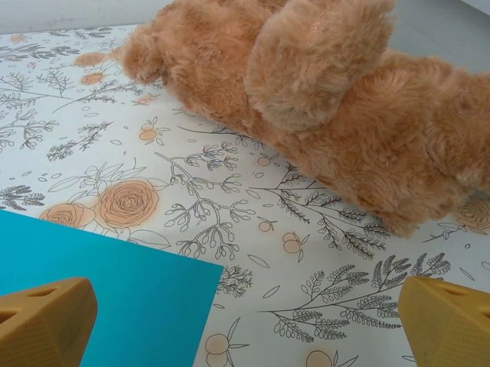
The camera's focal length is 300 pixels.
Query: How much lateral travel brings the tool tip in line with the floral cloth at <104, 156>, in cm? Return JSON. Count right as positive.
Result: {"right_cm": -10.5}
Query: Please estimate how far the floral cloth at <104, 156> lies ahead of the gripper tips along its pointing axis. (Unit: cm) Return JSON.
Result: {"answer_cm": 13.9}
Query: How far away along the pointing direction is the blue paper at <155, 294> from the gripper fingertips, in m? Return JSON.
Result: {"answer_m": 0.046}
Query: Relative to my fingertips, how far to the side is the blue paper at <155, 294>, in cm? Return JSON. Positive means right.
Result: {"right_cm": -4.7}
